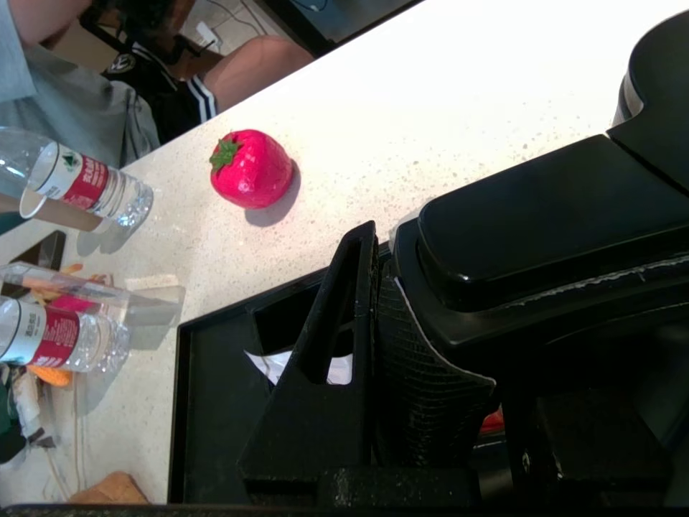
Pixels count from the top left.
(1) Give a pixel on a strawberry toy, and its distance along the optical axis in m. Answer 'not visible' if you can't see it.
Solution: (251, 169), 0.439 m
